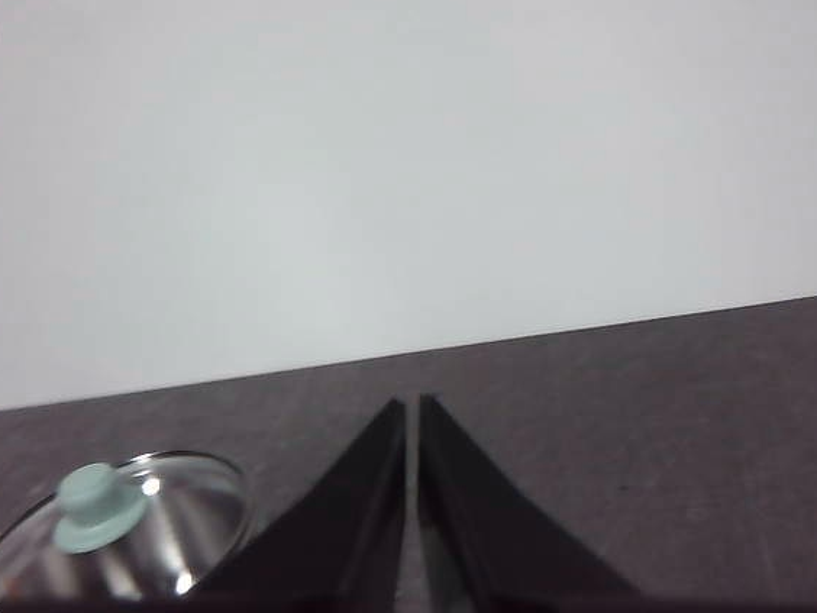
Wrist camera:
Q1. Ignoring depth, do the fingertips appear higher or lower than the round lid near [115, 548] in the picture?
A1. higher

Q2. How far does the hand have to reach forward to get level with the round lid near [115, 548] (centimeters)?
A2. 16.8 centimeters

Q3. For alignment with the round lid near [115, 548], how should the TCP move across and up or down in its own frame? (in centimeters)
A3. left: 15.7 centimeters, down: 19.7 centimeters

